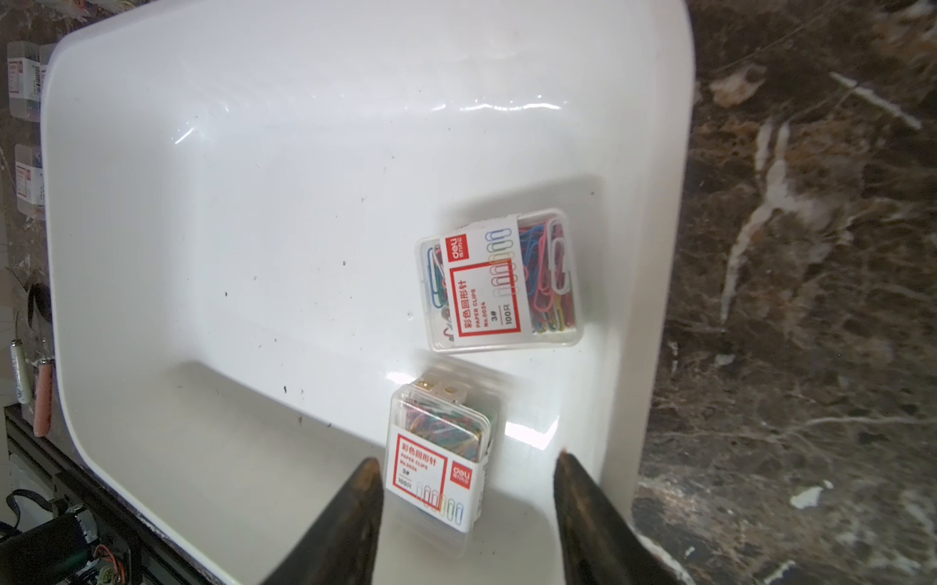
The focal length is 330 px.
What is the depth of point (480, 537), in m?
0.165
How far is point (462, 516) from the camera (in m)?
0.152
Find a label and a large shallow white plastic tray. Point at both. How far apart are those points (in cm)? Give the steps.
Label: pixel (483, 266), depth: about 13.8 cm
Large shallow white plastic tray: pixel (265, 141), depth: about 21.5 cm
Gap across the image: about 16.2 cm
Depth gap = 21.5 - 13.8 = 7.7 cm
Straight-line distance = sqrt(gap across the image^2 + depth gap^2) = sqrt(16.2^2 + 7.7^2) = 17.9 cm
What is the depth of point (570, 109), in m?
0.141
